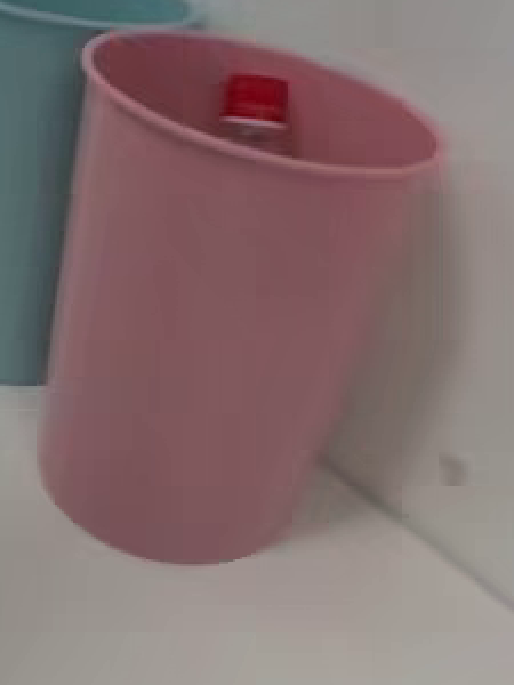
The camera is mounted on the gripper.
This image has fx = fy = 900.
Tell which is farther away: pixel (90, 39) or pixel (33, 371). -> pixel (33, 371)
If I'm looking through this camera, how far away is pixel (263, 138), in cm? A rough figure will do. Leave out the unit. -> 45
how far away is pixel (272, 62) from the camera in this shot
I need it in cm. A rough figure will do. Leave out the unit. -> 47
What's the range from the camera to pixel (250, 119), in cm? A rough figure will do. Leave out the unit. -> 45
